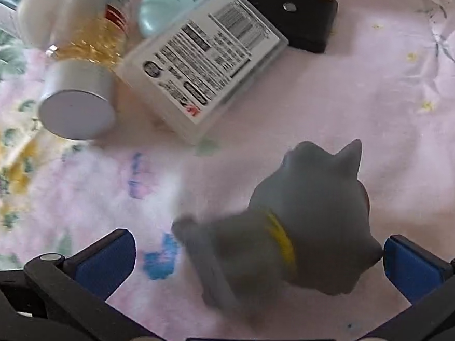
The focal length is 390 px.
Should a planner that only sees the left half of the picture be able to grasp the grey cat figurine?
no
Would the grey cat figurine be in the half of this photo touching the neighbouring image if the neighbour went on the left?
no
